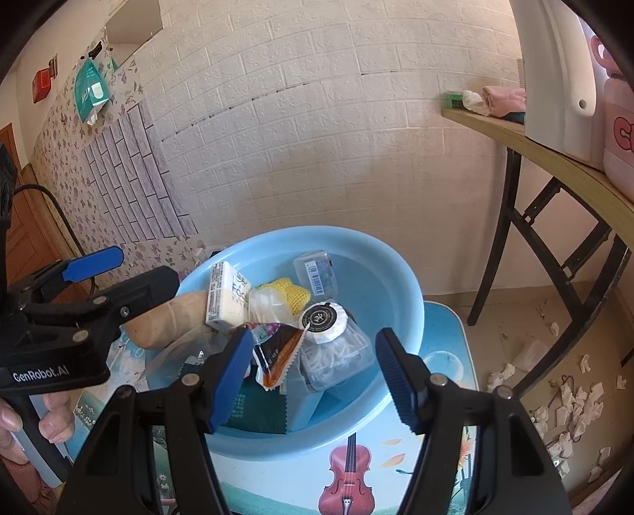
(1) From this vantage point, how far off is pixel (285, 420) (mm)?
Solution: 122
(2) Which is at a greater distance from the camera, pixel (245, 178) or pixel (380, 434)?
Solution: pixel (245, 178)
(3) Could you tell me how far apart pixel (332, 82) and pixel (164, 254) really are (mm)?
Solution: 1024
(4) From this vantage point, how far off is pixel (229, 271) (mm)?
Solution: 221
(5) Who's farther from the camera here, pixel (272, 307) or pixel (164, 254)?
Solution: pixel (164, 254)
